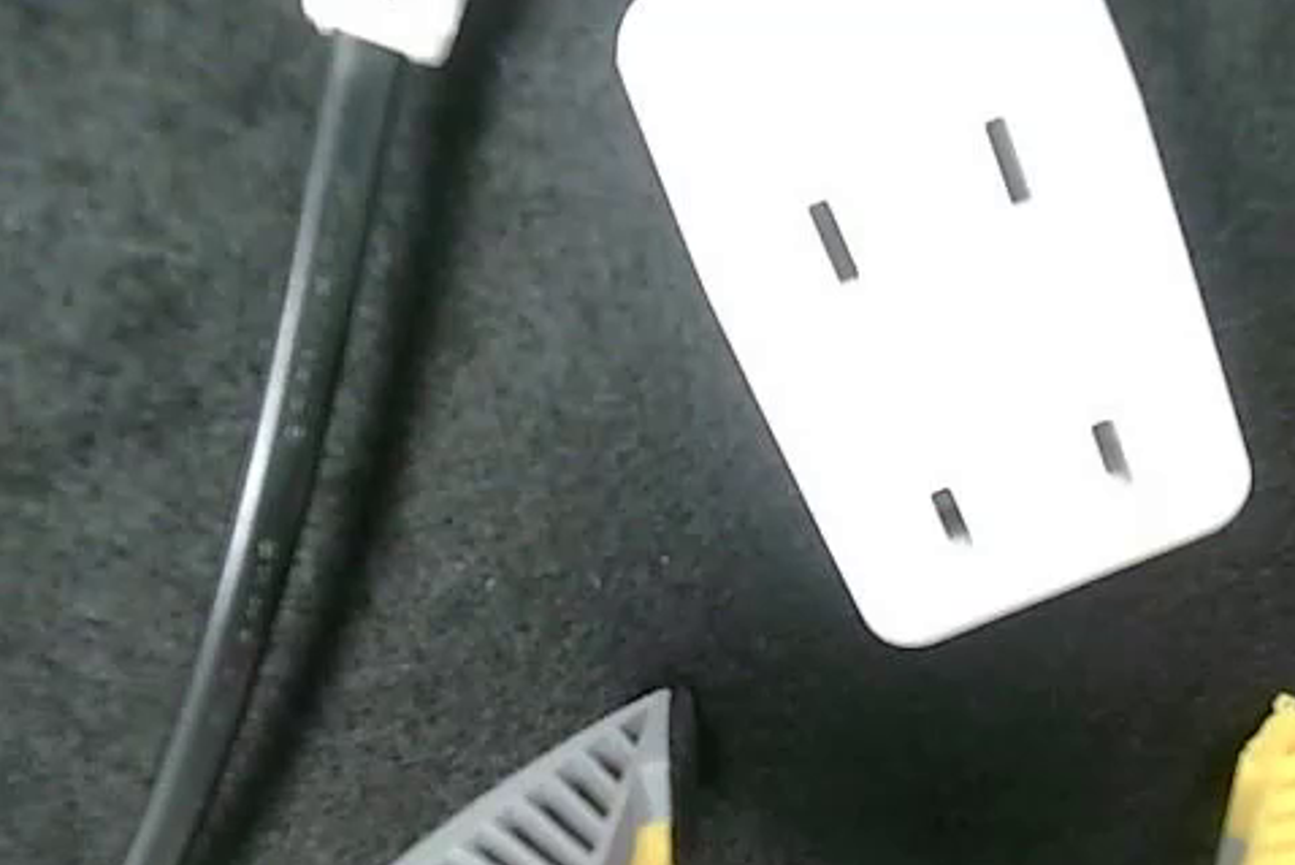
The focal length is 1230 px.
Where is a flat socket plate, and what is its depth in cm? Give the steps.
Location: (954, 313)
Edges: (715, 314), (1153, 139)
Size in pixels = sqrt((1153 - 715)^2 + (314 - 139)^2) = 472 px
Actual size ≈ 3.0 cm
Distance from the camera = focal length * actual size / size in pixels = 1230 * 3.0 / 472 = 7.8 cm
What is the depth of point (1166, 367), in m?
0.084
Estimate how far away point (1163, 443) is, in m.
0.086
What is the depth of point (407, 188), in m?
0.098
